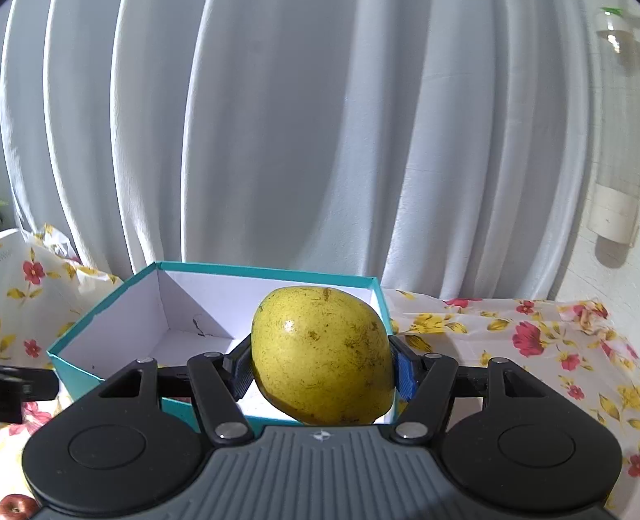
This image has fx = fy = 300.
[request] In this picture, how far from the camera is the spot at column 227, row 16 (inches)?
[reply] 12.3 inches or so.
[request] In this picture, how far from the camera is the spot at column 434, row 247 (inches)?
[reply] 19.4 inches or so.
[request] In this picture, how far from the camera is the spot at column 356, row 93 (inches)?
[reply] 15.8 inches or so.
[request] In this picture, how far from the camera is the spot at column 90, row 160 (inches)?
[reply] 16.5 inches or so.
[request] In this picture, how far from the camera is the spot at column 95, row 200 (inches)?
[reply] 17.7 inches or so.
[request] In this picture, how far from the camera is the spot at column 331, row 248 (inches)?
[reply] 20.0 inches or so.
